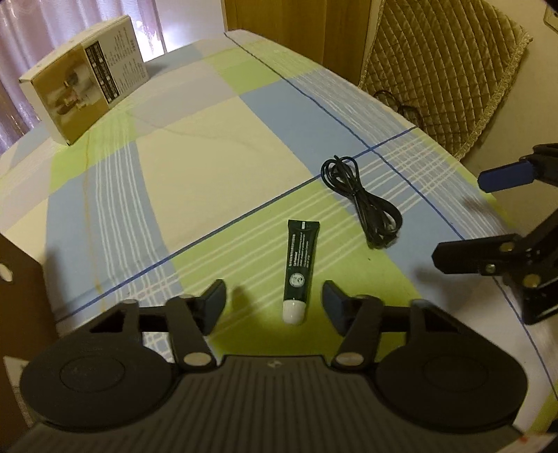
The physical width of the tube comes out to 0.02 meters.
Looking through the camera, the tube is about 0.20 meters away.
